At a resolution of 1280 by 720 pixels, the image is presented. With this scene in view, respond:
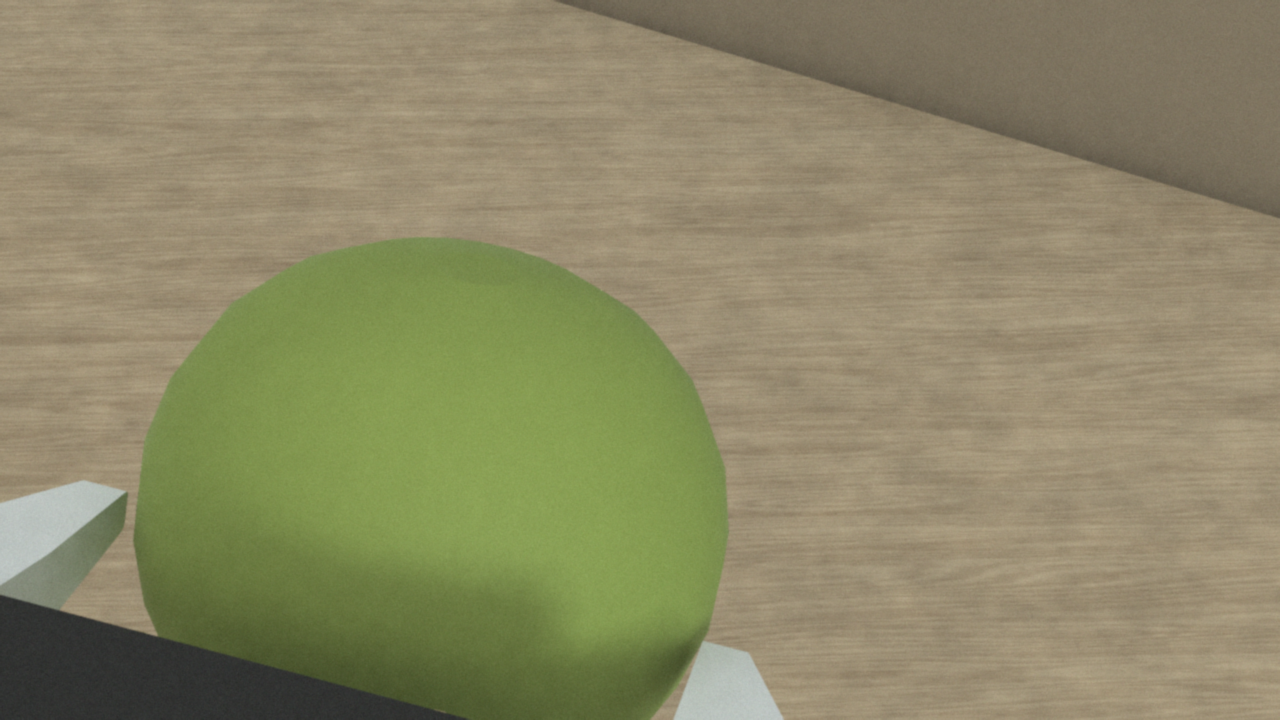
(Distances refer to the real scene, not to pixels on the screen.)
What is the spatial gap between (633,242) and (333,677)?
7.090ft

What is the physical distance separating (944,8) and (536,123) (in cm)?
47.5

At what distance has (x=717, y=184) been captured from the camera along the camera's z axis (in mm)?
2536

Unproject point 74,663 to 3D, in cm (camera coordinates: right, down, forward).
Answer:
(-5.8, 3.1, 24.0)

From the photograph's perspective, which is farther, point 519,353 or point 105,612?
point 105,612

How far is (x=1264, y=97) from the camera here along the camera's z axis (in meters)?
2.43

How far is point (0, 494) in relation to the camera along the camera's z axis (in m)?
2.08

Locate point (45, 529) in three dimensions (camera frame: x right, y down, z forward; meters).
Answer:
(-0.075, 0.021, 0.294)

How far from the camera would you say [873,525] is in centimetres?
205.6

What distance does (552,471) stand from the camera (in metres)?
0.28

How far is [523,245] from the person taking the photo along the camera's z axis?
2429 mm

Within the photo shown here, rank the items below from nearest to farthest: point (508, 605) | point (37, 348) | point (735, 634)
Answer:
point (508, 605), point (735, 634), point (37, 348)

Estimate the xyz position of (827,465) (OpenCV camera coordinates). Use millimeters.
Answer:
(171, 96, 2126)

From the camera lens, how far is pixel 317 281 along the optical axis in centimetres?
30.0

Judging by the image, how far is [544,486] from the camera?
0.923ft

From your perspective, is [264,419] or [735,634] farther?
[735,634]

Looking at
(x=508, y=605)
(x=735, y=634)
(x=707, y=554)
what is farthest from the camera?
(x=735, y=634)

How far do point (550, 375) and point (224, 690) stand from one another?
6.6 cm

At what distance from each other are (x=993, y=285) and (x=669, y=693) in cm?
210.0

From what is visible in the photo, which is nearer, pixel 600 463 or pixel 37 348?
pixel 600 463

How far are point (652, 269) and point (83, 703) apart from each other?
2166 millimetres

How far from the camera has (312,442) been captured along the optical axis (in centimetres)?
28.0

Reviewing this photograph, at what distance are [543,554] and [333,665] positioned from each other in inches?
1.13
